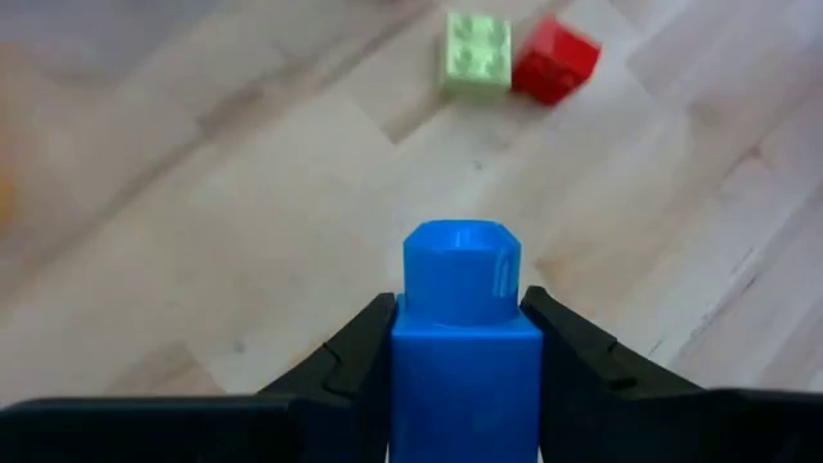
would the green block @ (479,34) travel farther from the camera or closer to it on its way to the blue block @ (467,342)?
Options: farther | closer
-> closer
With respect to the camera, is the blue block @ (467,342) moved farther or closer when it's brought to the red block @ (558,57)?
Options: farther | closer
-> farther
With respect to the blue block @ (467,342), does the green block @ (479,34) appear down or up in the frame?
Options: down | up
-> up
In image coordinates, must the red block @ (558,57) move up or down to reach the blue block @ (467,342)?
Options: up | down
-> down
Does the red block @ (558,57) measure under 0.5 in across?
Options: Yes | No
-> No
